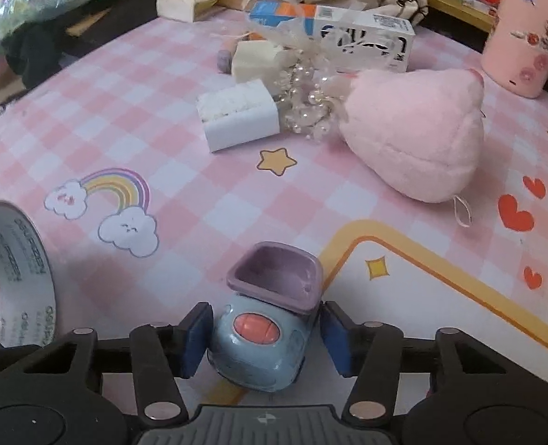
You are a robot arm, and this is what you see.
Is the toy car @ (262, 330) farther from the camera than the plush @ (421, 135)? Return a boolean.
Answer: False
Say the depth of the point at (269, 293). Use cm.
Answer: 12.7
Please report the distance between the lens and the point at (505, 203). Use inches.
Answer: 8.5
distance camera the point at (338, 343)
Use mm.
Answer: 110
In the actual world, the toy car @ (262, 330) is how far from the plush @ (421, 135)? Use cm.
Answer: 12.6
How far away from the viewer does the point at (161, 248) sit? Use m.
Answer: 0.194
